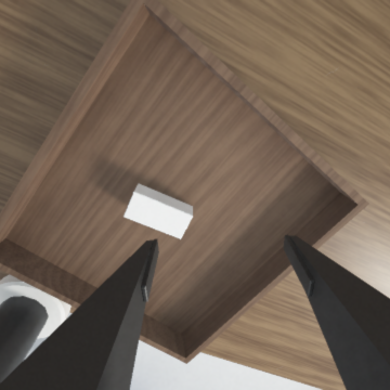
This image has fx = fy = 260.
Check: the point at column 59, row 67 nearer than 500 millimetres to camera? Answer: Yes.
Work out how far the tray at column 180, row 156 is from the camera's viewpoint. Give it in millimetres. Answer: Approximately 261 millimetres.
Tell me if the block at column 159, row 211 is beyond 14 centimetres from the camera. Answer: Yes.
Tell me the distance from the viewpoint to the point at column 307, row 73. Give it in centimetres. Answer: Approximately 23.6 centimetres.
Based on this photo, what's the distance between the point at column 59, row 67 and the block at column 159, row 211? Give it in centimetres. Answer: Approximately 15.6 centimetres.
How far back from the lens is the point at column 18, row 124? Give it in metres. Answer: Approximately 0.250 metres.
